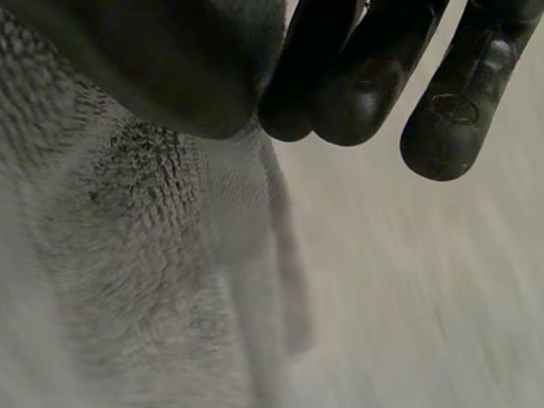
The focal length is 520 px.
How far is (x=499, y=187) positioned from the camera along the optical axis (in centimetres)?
54.0

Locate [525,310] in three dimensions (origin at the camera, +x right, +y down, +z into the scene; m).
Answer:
(0.281, 0.118, 0.569)

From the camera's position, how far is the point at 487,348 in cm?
58.8

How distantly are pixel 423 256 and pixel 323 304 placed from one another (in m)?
0.130

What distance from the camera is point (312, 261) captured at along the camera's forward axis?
60.0cm

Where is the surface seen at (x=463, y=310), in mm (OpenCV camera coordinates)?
(217, 120, 581)

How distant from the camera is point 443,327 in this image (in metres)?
0.591

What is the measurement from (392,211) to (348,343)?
0.171m

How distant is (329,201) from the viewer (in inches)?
22.74

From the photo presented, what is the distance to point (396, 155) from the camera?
1.807ft

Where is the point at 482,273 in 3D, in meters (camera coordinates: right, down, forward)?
(0.232, 0.076, 0.566)

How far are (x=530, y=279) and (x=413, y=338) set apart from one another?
0.145 meters

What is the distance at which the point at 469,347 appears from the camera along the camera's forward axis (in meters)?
0.592

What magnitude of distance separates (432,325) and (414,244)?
100 mm

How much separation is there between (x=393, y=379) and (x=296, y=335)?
0.419 ft

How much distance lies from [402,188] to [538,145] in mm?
144

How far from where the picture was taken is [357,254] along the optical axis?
588 millimetres

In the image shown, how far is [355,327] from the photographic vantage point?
2.006 ft
